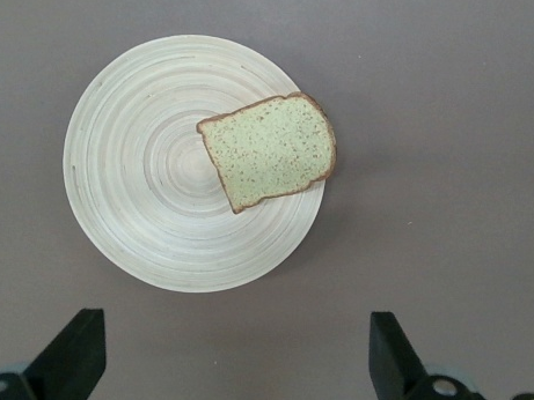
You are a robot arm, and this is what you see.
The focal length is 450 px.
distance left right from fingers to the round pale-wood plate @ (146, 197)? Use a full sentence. The sideways correction needed to align the end effector with the round pale-wood plate @ (146, 197) is 5.3 inches left.
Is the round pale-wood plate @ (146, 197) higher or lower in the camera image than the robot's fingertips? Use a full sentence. In the camera image, the round pale-wood plate @ (146, 197) appears higher than the robot's fingertips.
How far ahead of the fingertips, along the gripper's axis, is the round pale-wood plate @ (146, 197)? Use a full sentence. Depth-wise, along the approach, the round pale-wood plate @ (146, 197) lies in front of the fingers by 14.6 inches.
